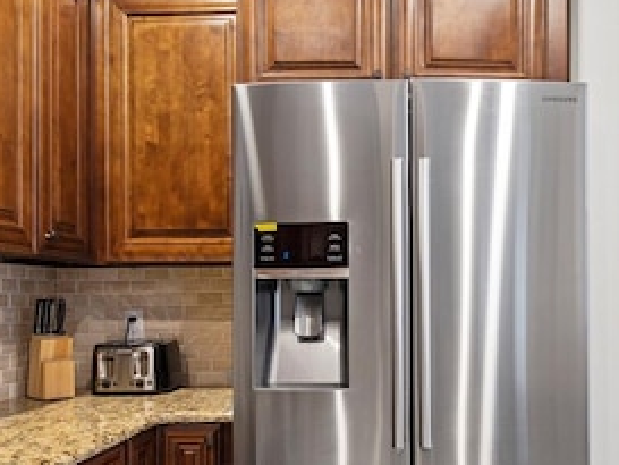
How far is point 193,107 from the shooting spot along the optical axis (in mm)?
2798

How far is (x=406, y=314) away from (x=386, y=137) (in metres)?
0.47

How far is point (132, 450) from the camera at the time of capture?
7.18ft

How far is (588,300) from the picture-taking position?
1.99 m

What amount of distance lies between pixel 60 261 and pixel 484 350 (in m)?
1.56

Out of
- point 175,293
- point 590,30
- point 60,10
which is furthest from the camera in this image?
point 175,293

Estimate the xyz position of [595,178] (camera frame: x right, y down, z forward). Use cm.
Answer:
(86, -16, 215)

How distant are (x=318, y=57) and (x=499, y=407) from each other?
118cm

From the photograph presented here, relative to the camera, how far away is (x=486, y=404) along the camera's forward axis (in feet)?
6.21

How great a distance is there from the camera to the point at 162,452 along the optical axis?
233 centimetres

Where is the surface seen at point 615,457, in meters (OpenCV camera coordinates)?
(0.91, 0.67, 2.06)

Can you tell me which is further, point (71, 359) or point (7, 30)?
point (71, 359)

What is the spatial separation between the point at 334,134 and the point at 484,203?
1.44 ft

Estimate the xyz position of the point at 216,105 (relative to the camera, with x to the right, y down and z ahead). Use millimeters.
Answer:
(-322, -452, 2784)

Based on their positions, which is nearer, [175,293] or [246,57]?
[246,57]

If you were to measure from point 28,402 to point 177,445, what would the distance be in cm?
66

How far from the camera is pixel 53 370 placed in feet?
8.83

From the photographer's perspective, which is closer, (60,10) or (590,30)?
(590,30)

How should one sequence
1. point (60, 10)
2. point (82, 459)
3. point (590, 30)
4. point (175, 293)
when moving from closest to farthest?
point (82, 459)
point (590, 30)
point (60, 10)
point (175, 293)

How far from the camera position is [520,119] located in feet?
6.43

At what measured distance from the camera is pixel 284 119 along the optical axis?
2026mm

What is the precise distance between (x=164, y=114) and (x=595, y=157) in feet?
5.03

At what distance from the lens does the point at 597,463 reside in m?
2.06
